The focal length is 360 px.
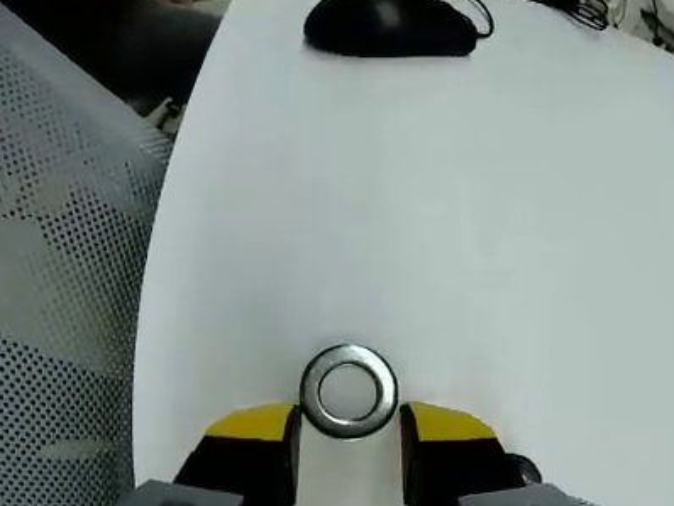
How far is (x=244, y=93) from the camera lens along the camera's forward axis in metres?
0.190

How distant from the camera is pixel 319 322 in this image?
0.139 meters

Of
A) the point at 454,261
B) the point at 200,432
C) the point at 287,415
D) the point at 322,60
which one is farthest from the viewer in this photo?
the point at 322,60

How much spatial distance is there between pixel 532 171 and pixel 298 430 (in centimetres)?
16.3

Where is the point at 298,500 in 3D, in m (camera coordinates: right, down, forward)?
(-0.014, 0.093, 0.111)

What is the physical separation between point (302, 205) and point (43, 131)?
0.429 ft

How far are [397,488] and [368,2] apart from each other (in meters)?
0.251

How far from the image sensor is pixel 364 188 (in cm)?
16.1

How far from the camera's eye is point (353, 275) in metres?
0.146

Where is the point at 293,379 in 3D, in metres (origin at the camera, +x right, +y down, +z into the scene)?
(-0.016, 0.048, 0.130)

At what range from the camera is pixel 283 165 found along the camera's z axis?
16.8cm

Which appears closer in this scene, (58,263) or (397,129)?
(58,263)

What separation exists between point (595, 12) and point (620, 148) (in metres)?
0.191

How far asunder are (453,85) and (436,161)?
6.3 cm

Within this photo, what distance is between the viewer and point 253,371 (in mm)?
131

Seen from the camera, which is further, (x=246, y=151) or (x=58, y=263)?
(x=246, y=151)

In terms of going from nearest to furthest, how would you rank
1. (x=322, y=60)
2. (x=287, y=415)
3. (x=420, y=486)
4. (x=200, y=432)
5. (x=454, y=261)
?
(x=420, y=486), (x=287, y=415), (x=200, y=432), (x=454, y=261), (x=322, y=60)

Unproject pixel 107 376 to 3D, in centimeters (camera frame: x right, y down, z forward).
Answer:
(-11.4, 6.2, 14.5)

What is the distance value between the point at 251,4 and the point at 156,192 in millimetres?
181

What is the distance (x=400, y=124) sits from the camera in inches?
6.95

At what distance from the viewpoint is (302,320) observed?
0.456 feet

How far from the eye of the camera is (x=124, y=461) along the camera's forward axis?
140mm

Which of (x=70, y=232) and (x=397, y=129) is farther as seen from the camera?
(x=397, y=129)
